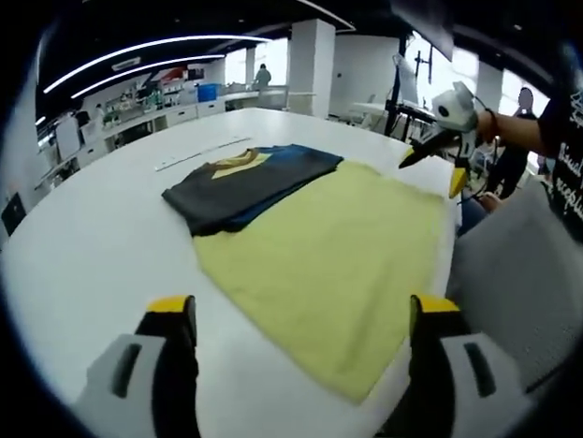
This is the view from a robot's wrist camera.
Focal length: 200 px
Comparing the thin white strip @ x=204, y=153 and the folded garment @ x=240, y=182, the more distant object is the thin white strip.
Depth comparison of the yellow template cloth @ x=329, y=257 and the spot at pixel x=361, y=81: the farther is the spot at pixel x=361, y=81.
In camera coordinates, the spot at pixel x=342, y=205 has a depth of 0.292 m.
